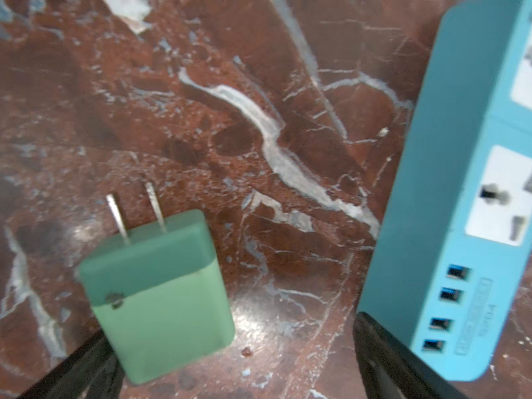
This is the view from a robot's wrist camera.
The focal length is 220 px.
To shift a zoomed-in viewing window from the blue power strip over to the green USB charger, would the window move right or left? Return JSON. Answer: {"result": "left"}
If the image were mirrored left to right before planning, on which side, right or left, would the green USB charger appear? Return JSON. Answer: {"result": "right"}
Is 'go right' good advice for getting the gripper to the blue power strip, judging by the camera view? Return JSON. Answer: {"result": "yes"}
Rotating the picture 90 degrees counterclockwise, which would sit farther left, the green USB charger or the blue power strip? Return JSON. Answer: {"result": "the blue power strip"}
